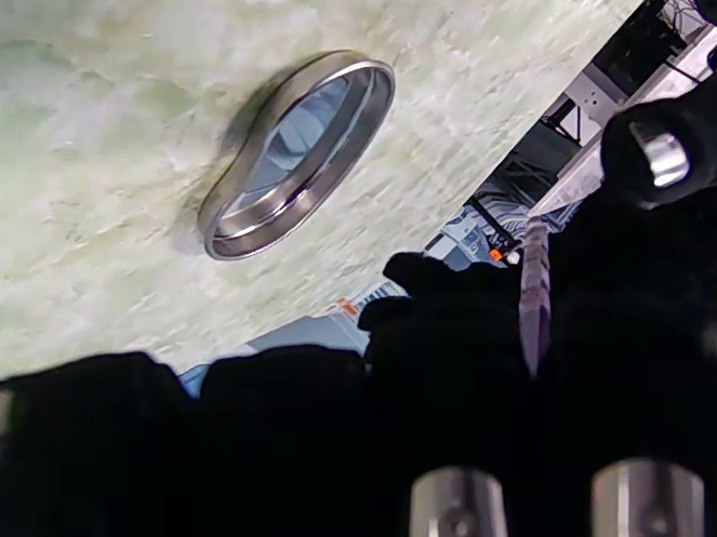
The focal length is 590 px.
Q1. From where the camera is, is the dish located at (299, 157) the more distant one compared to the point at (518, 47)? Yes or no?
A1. No.

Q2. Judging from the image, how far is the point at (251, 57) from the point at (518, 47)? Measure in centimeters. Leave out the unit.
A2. 35.8

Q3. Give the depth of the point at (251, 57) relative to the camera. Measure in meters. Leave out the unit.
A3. 0.342

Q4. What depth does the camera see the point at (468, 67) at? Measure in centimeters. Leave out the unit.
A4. 55.2

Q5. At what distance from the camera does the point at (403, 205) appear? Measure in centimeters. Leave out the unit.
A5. 77.2

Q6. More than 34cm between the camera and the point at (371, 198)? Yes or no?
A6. Yes.

